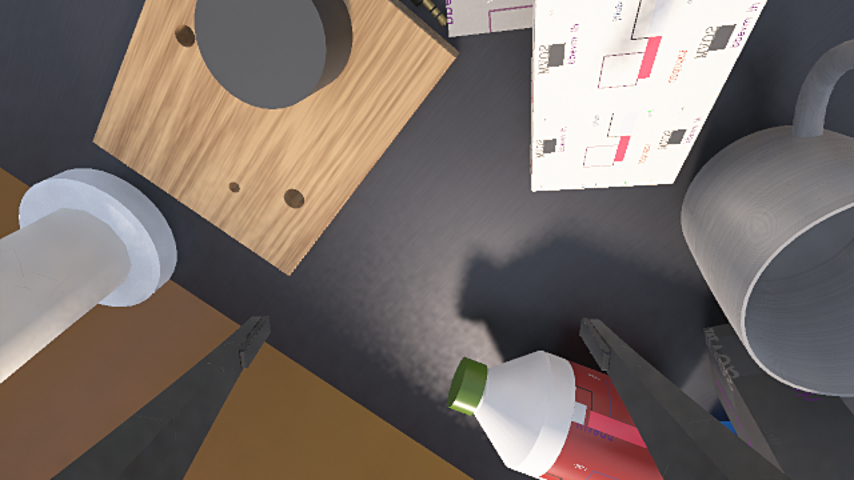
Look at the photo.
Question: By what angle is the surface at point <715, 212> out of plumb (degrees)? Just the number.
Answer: 3

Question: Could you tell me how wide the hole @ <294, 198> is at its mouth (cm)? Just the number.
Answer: 1.2

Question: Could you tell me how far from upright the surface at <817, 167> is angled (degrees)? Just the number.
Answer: 1

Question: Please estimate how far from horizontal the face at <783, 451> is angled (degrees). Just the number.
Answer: 90

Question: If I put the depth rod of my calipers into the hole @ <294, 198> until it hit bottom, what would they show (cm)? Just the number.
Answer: 0.8

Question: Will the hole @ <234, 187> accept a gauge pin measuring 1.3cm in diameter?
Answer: No.

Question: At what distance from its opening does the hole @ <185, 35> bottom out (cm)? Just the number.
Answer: 1.1

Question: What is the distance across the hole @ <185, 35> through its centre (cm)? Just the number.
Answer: 1.0

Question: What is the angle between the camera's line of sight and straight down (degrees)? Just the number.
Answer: 30

